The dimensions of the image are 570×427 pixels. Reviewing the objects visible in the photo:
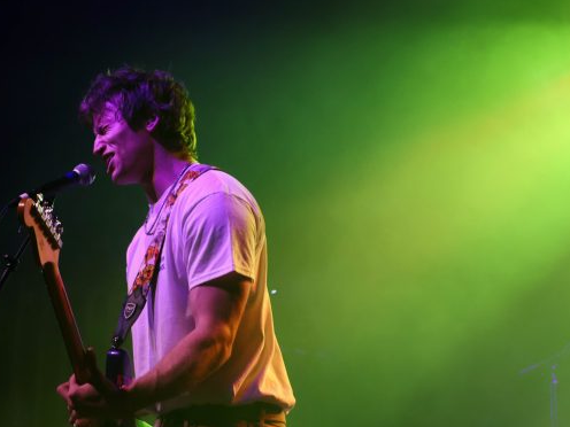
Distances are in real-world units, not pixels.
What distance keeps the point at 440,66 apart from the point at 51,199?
4530 mm

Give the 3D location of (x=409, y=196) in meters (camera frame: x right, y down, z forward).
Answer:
(1.11, -0.15, 5.93)

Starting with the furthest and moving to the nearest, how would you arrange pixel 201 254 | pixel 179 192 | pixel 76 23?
pixel 76 23 > pixel 179 192 > pixel 201 254

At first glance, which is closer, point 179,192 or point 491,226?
point 179,192

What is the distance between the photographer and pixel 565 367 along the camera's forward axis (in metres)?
5.55

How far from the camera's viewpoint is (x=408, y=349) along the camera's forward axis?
5.61 meters

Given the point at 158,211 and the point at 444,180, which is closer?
the point at 158,211

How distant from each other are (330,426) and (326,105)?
2.72 metres

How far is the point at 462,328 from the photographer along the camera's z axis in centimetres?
571

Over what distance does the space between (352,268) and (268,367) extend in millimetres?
3941

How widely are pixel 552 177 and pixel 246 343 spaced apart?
194 inches

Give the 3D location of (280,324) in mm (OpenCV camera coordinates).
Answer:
(-32, 904, 5467)

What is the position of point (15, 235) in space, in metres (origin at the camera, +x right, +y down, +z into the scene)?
(-2.02, 0.17, 5.07)

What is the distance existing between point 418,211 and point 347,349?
1.38m

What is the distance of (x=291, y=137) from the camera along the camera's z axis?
585 cm

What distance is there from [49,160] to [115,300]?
120cm

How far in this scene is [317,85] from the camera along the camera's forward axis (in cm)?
591

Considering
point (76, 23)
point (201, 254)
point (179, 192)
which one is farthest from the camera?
point (76, 23)

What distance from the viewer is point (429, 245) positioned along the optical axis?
5859 millimetres

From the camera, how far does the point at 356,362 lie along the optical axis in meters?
5.48

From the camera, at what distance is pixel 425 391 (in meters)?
5.52

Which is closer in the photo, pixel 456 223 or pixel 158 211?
pixel 158 211

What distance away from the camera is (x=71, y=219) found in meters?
5.25
